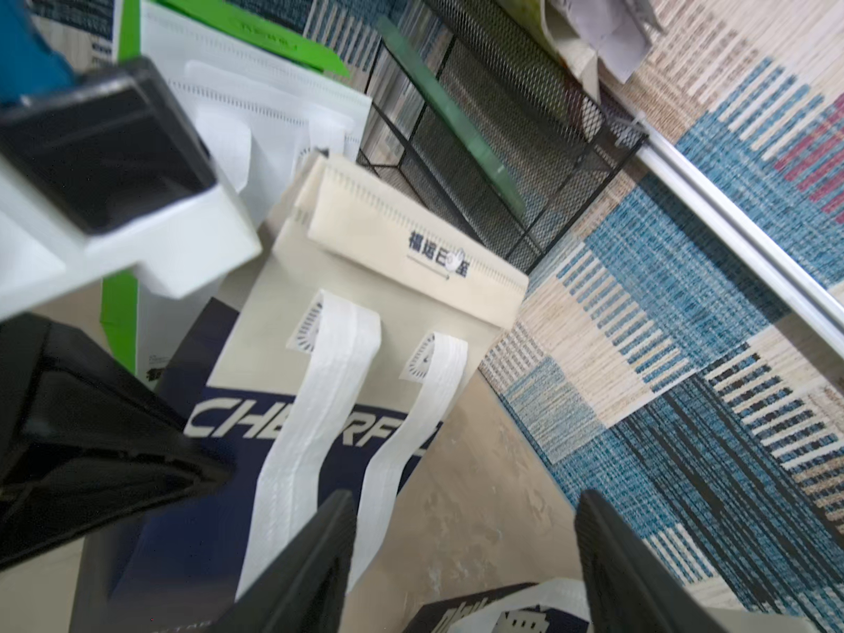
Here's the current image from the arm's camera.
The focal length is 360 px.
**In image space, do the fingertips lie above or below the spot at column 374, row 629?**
above

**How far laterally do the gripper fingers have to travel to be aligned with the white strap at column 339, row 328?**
left: 2 inches

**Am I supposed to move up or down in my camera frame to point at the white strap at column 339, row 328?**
up

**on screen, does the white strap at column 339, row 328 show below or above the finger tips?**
above

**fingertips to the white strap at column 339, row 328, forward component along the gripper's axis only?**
2 inches

